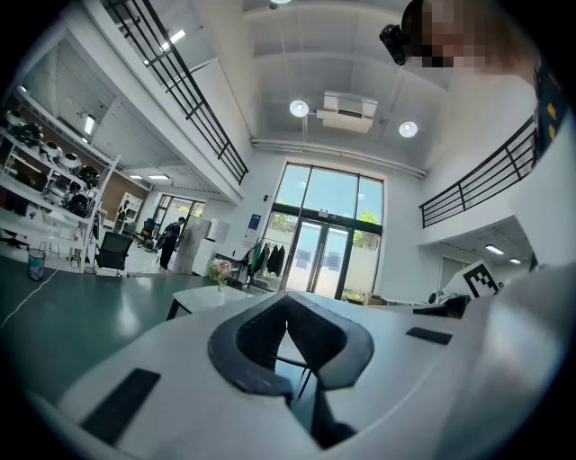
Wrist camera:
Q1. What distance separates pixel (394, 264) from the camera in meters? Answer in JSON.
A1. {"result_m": 3.34}

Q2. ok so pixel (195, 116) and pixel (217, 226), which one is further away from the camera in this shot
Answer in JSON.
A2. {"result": "pixel (217, 226)"}

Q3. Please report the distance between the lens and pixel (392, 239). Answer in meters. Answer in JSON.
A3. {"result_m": 3.55}

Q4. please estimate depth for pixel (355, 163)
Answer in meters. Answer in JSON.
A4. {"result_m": 4.38}

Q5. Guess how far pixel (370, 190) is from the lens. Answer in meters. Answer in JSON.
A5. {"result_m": 4.40}

